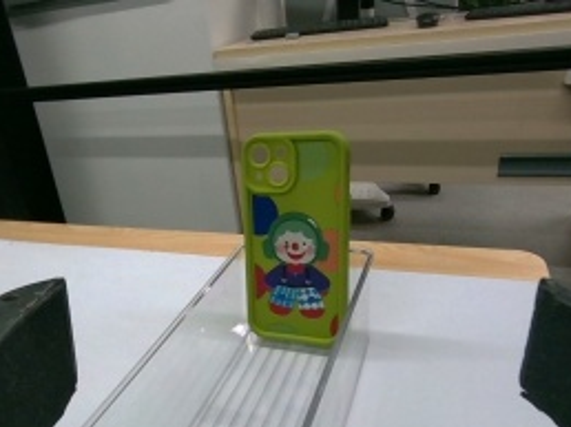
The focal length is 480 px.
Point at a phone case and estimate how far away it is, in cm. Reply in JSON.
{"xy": [295, 162], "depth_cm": 32.4}
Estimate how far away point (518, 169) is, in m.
1.319
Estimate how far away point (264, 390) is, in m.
0.327
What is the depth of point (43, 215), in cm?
168.0
